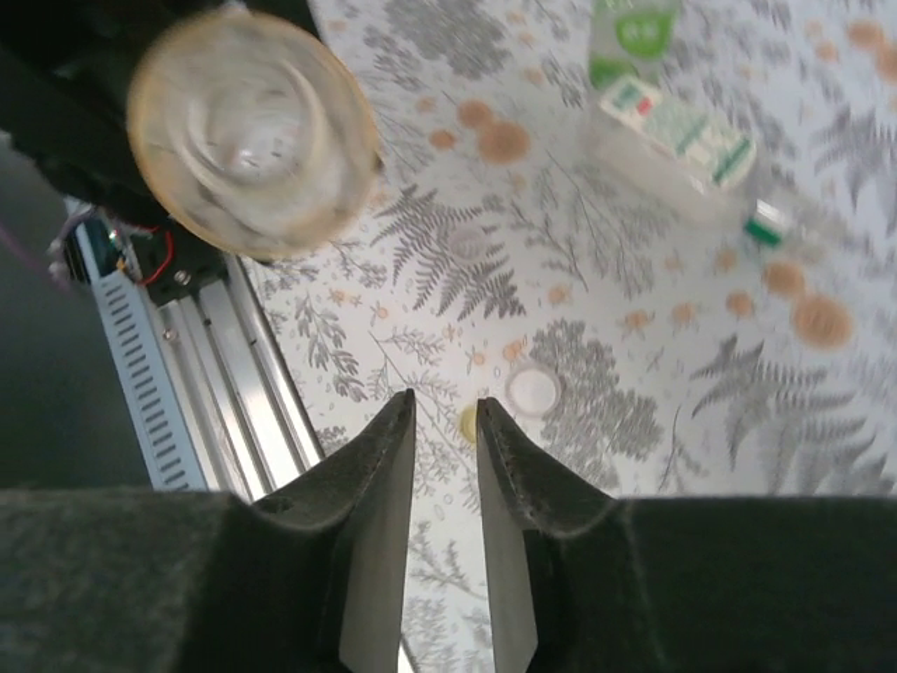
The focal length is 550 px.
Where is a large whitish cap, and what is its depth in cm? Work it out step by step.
Location: (254, 132)
Endpoints: (170, 213), (331, 52)
Span in pixels = √((331 - 170)² + (213 - 52)²) = 228 px
True span ≈ 6.0 cm
Distance from the camera = focal length · true span / span in pixels = 550 · 6.0 / 228 = 14.5 cm
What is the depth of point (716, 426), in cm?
38.9
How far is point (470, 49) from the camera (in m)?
0.532
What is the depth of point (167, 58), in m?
0.135
